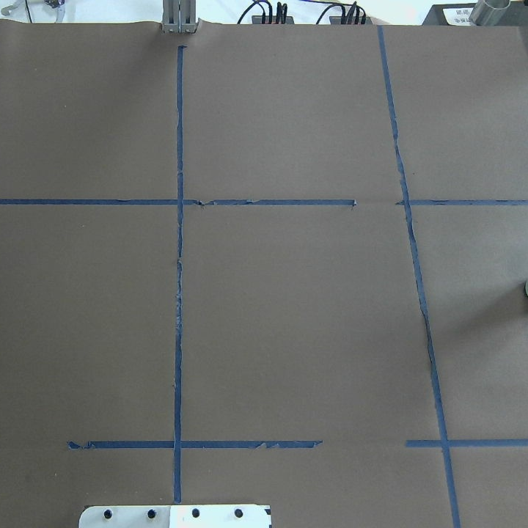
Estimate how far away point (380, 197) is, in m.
0.90
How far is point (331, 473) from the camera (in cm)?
74.4
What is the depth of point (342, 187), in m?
0.91
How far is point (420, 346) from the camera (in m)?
0.81
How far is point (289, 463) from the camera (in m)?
0.75
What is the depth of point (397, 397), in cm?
78.6
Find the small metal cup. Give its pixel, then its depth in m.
(485, 12), 1.073 m
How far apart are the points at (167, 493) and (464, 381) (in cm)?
48.6
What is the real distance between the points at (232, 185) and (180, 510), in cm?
53.1
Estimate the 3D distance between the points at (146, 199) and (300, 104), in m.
0.35
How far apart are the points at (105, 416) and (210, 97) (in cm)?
61.3
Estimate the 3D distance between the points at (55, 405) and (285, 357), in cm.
36.3
